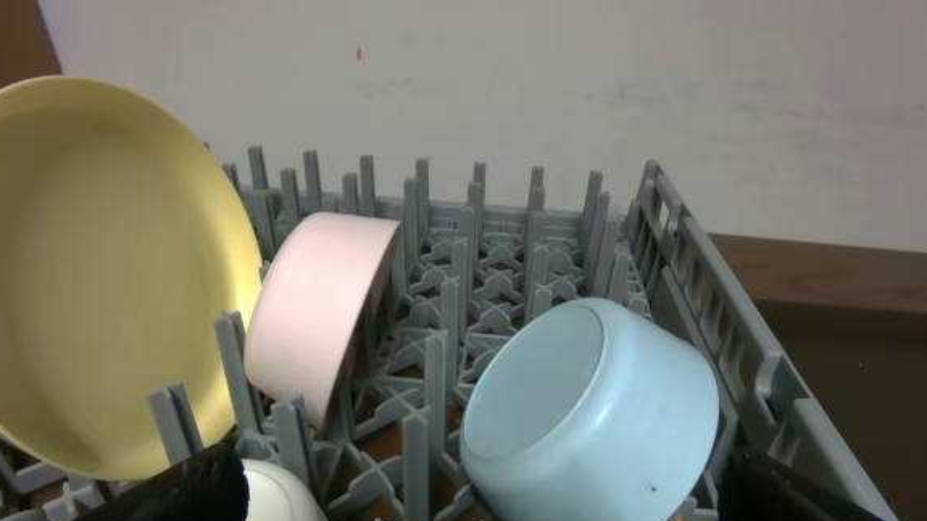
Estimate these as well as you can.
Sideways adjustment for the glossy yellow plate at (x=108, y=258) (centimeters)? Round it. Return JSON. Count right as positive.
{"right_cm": -18}
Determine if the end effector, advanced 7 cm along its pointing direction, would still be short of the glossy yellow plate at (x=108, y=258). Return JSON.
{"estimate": true}
